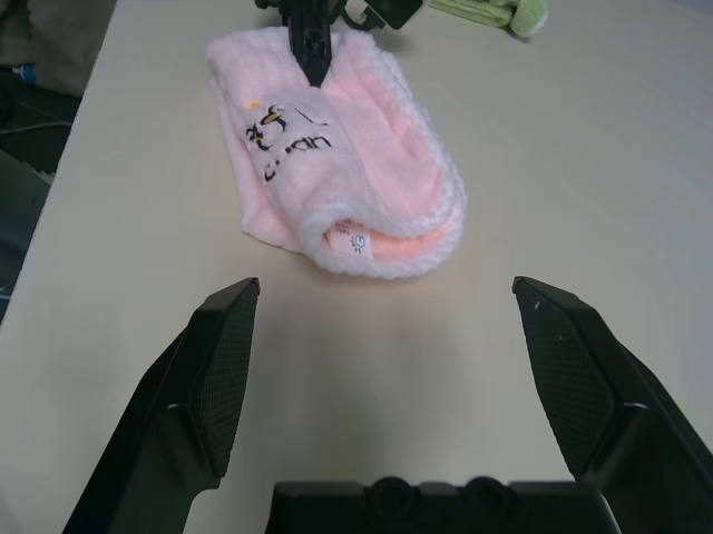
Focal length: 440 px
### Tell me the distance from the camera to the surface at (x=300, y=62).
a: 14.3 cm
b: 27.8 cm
b

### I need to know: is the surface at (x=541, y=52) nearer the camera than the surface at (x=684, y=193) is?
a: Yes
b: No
b

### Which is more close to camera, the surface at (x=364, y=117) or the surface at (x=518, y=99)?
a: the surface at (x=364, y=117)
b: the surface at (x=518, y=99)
a

